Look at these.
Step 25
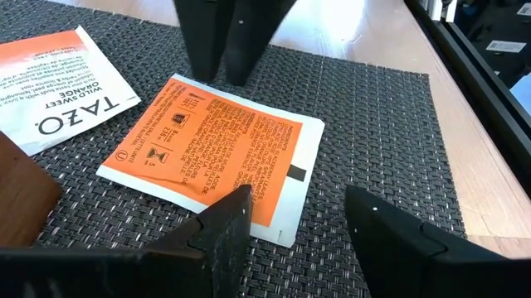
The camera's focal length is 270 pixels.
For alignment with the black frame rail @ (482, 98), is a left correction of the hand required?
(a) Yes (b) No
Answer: b
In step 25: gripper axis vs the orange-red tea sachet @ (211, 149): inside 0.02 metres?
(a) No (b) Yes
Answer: a
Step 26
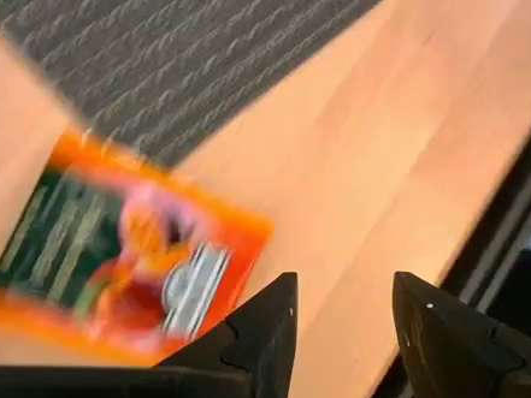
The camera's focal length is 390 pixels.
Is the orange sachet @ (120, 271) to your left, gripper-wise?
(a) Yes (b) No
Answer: a
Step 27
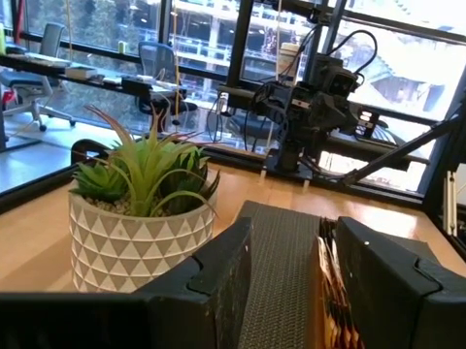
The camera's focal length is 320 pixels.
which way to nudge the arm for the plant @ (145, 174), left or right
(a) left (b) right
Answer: a
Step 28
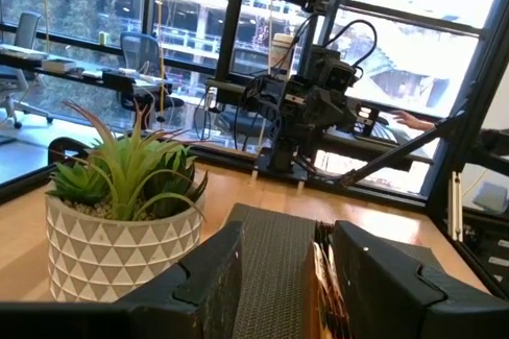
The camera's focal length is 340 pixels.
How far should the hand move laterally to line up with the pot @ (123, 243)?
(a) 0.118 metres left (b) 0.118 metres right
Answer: a
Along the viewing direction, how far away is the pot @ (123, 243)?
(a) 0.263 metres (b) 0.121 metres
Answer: a
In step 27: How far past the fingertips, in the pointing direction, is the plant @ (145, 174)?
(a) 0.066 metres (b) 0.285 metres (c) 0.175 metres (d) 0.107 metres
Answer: c
